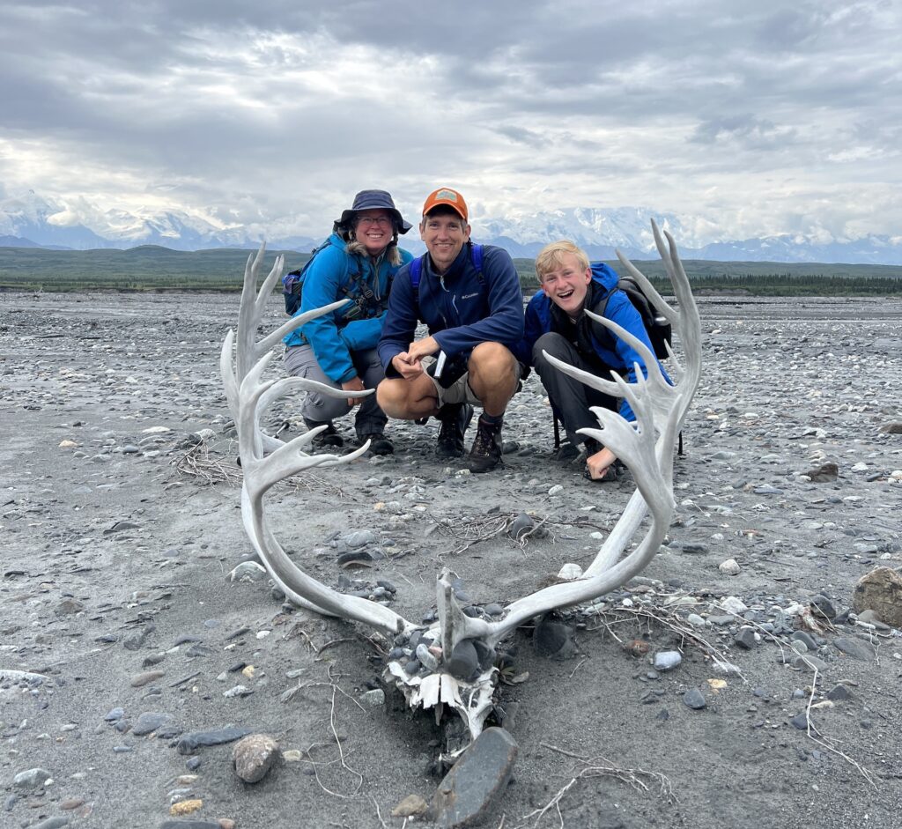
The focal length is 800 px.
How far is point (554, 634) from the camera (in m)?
3.547
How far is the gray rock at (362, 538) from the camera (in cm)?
486.3
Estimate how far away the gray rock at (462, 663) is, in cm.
305.3
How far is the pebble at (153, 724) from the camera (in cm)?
319.9
